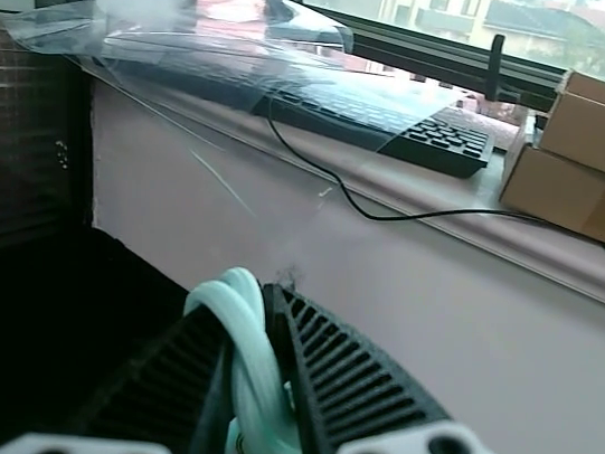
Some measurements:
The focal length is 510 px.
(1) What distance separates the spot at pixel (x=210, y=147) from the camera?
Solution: ~524 millimetres
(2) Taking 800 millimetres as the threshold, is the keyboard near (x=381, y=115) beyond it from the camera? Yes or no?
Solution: no
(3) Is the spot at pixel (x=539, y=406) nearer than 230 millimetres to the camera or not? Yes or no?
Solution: no
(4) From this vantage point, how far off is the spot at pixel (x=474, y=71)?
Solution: ~703 millimetres
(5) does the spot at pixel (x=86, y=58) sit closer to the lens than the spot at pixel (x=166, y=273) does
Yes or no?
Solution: yes
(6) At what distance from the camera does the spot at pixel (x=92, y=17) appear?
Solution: ~512 millimetres
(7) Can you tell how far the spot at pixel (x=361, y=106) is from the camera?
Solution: ~480 millimetres
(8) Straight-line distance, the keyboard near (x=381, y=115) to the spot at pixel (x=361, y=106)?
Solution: ~24 millimetres
